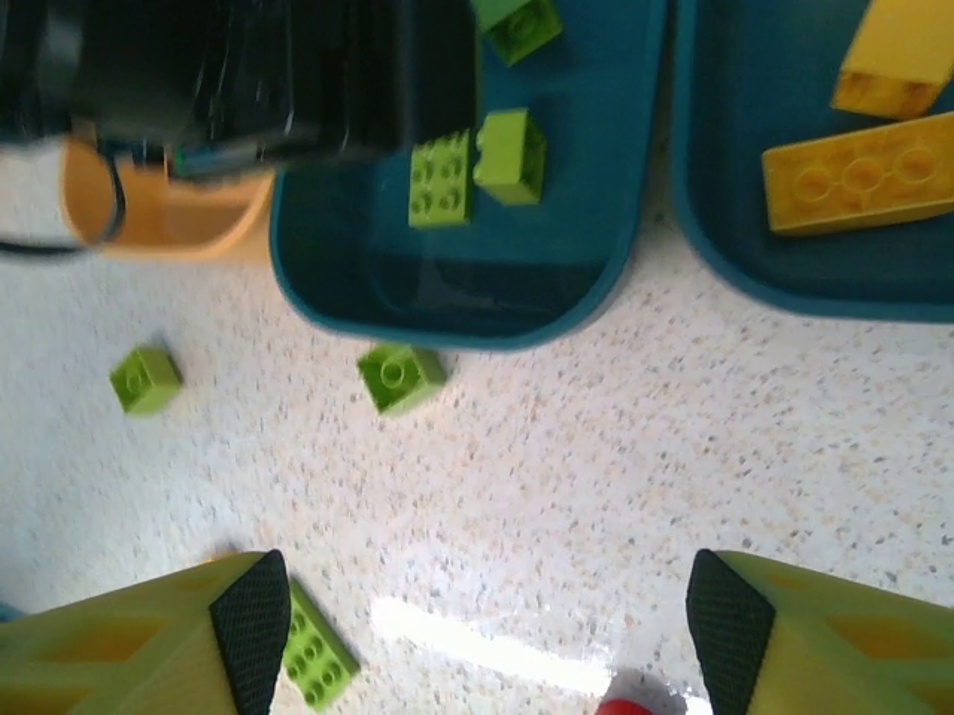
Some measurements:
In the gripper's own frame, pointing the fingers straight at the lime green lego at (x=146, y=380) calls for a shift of 0.21 m to the left and 0.10 m down.
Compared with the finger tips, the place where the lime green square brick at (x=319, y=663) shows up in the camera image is lower.
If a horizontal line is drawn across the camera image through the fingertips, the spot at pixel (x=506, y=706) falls below it.
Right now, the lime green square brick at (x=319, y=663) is 0.26 m from the gripper tips.
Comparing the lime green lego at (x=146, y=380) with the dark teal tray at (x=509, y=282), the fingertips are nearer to the dark teal tray.
